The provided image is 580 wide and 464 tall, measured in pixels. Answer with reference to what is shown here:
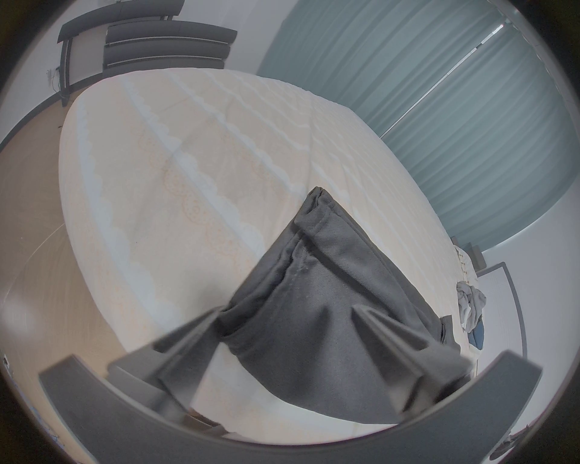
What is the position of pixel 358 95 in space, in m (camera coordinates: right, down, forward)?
(0.650, -1.281, 1.102)

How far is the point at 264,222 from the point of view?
0.13 meters

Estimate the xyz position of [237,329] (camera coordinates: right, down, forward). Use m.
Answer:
(-0.033, 0.063, 0.090)

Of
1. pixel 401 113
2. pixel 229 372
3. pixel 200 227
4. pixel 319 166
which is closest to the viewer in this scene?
pixel 229 372

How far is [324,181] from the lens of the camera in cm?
20.5

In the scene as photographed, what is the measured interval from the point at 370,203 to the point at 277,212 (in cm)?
20.0

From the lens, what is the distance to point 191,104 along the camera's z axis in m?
0.15

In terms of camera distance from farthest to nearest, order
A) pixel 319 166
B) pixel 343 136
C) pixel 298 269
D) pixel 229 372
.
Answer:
pixel 343 136 > pixel 319 166 > pixel 298 269 > pixel 229 372

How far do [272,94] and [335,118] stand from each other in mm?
285

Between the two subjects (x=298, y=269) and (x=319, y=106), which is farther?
(x=319, y=106)

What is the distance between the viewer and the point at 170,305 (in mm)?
71

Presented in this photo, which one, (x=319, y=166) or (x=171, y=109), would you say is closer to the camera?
(x=171, y=109)

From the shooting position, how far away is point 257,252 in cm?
11.2

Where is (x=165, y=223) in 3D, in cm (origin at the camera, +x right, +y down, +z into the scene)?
(-8.1, -0.5, 8.7)

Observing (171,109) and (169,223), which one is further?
(171,109)

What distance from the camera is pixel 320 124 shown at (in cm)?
33.5

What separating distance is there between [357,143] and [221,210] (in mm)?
485

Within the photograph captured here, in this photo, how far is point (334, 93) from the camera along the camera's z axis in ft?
3.97

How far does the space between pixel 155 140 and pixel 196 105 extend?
9.2 centimetres

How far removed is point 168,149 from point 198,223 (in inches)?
3.25

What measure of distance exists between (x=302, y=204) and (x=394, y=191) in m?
0.39

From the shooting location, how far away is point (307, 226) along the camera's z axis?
127 mm

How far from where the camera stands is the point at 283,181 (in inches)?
6.38
